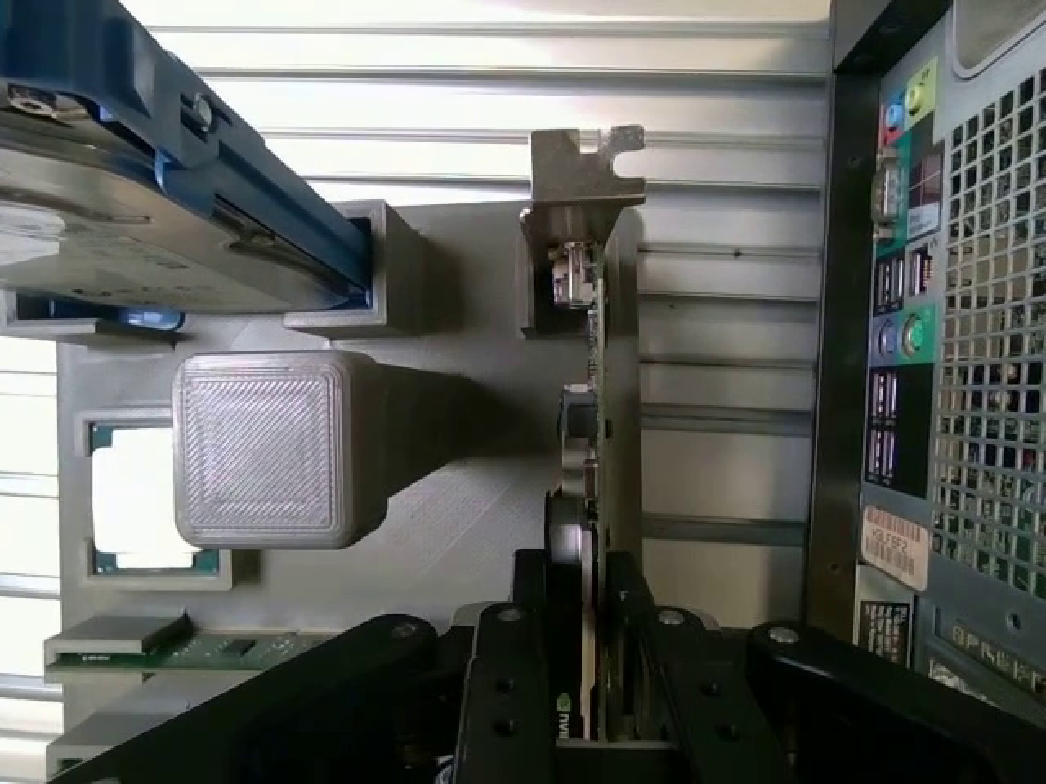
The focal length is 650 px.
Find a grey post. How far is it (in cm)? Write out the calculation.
Location: (270, 449)
Edges: (289, 351), (289, 549)
Span in the image = 549 - 351 = 198 px
Real span ≈ 2.8 cm
Depth = focal length × real span / span in the image = 650 × 2.8 / 198 = 9.2 cm
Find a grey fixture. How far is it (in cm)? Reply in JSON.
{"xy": [456, 472], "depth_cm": 23.2}
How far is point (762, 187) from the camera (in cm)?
23.0
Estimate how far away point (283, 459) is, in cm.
9.1
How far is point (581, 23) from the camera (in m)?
0.235
